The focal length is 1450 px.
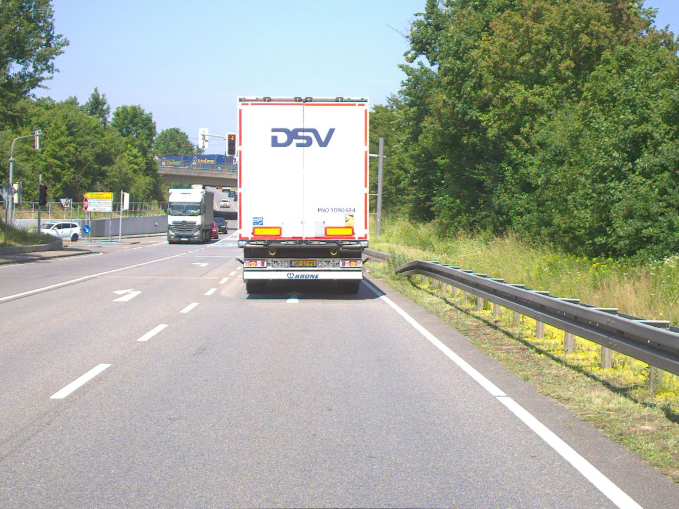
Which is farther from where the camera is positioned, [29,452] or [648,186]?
[648,186]

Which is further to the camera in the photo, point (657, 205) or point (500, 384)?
point (657, 205)

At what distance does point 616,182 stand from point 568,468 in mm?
23855

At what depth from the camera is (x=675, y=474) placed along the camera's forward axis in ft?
28.9

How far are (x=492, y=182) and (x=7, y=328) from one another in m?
40.9

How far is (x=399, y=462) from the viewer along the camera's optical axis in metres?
9.24

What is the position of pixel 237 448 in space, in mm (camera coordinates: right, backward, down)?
(-692, -9825, 1300)

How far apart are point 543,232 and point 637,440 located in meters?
32.4

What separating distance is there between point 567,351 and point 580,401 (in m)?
4.57

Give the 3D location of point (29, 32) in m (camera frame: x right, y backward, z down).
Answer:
(-13.57, -63.55, -9.63)

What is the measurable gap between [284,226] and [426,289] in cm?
490

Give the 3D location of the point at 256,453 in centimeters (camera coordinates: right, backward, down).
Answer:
(-55, -959, 130)

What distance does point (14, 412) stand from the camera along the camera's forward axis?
37.8 feet

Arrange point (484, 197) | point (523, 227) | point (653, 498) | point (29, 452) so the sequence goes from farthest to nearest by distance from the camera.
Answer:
1. point (484, 197)
2. point (523, 227)
3. point (29, 452)
4. point (653, 498)

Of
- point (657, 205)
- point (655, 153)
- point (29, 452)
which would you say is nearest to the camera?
point (29, 452)

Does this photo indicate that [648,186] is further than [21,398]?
Yes

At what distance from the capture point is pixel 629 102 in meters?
33.5

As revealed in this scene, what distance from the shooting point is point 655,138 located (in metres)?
30.6

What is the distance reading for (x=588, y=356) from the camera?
1611 centimetres

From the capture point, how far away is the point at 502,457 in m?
9.54

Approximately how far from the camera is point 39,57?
65238 mm

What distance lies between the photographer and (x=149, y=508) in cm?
776

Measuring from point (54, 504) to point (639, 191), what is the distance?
2310 centimetres
